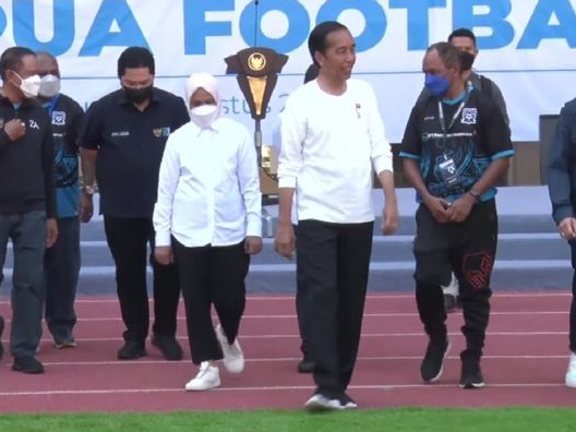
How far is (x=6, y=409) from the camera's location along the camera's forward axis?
15.5m

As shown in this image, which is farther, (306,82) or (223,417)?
(306,82)

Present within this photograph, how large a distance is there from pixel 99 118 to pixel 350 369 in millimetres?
3872

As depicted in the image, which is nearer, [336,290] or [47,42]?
[336,290]

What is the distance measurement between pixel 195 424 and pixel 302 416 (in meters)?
0.63

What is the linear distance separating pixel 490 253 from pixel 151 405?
203cm

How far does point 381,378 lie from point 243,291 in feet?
3.27

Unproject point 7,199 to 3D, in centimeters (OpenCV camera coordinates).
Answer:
(-164, -10, 1745)

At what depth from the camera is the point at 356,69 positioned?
28622 millimetres

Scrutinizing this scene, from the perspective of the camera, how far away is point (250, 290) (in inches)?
1002

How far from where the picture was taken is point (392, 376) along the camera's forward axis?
17.2m

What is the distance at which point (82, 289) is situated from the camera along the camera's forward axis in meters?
25.1

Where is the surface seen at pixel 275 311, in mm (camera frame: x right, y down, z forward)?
(-97, 740, 23146)

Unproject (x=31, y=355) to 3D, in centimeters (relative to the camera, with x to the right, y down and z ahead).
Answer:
(-152, 82, 1765)

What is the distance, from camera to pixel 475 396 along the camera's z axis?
15841 millimetres

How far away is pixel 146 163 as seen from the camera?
60.2 feet

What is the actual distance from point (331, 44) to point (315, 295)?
1.26 m

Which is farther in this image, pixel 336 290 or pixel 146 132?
pixel 146 132

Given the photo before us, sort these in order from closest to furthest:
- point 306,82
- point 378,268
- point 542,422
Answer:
1. point 542,422
2. point 306,82
3. point 378,268

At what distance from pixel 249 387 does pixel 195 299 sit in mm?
613

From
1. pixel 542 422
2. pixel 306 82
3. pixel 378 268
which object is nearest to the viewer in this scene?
pixel 542 422

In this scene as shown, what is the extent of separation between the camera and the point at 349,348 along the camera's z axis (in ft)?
50.0

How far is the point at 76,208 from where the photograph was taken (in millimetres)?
19377
